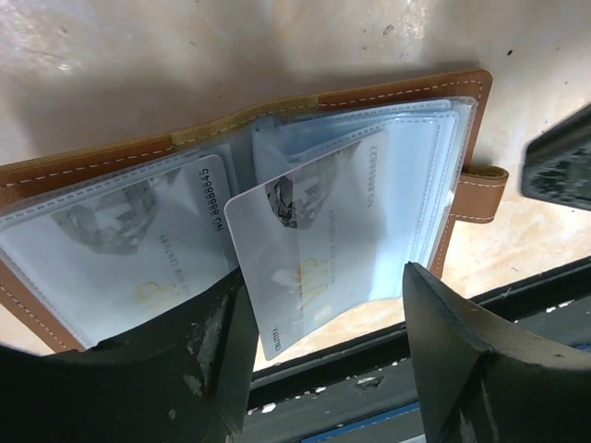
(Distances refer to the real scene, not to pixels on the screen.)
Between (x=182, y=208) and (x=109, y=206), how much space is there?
1.8cm

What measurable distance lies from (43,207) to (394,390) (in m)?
0.239

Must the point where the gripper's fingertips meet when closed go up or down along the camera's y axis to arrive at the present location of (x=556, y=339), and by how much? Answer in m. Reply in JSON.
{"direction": "down", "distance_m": 0.060}

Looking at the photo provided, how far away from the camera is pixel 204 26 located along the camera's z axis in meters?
0.109

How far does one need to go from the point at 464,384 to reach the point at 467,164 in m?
0.094

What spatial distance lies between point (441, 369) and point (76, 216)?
95mm

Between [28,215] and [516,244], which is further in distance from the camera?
[516,244]

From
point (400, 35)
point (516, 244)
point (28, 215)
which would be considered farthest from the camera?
point (516, 244)

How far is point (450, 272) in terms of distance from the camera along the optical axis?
19.3 centimetres

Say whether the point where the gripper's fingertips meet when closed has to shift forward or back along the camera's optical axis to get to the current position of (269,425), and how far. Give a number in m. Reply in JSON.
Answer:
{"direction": "forward", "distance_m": 0.116}

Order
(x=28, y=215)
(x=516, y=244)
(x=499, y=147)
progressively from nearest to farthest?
(x=28, y=215)
(x=499, y=147)
(x=516, y=244)

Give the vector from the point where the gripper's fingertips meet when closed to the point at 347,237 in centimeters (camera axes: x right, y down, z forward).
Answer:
(0.5, -1.4, -1.4)

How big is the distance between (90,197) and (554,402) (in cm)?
10.0

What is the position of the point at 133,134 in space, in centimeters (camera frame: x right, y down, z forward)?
(-4.9, -2.7, 12.6)

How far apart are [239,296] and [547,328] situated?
0.222 m

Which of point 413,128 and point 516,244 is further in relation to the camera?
point 516,244

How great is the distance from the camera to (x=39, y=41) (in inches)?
4.21

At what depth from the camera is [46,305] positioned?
0.114 metres

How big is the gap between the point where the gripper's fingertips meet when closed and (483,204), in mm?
66

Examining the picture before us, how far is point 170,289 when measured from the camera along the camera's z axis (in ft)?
0.408

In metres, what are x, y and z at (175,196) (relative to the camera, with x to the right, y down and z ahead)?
(-0.032, -0.007, 0.110)

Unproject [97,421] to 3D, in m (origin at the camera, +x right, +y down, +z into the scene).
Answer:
(-0.026, 0.026, 0.054)

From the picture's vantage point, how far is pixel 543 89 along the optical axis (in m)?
0.133

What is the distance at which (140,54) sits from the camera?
112mm

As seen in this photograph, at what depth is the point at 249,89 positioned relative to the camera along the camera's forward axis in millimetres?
121

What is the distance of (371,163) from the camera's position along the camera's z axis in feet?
0.404

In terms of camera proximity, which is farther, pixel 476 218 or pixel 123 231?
pixel 476 218
